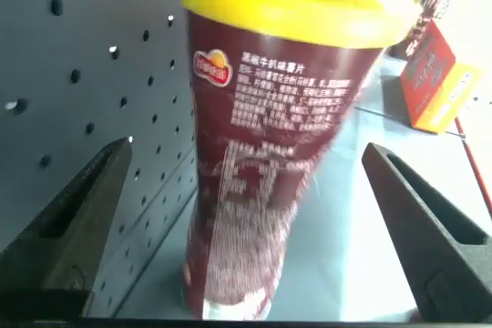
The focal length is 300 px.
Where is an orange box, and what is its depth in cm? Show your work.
Location: (448, 76)
Edge pixels: (413, 125), (461, 37)
Size in the image = √((461 - 413)² + (125 - 37)²) = 100 px
Real size ≈ 13.8 cm
Distance from the camera = focal length × real size / size in the image = 300 × 13.8 / 100 = 41.4 cm
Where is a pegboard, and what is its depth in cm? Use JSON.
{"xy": [60, 77], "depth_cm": 10.4}
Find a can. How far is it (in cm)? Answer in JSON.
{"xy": [284, 53], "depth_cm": 7.7}
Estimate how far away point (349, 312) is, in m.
0.227
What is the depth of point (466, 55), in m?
0.381
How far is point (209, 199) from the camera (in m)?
0.123
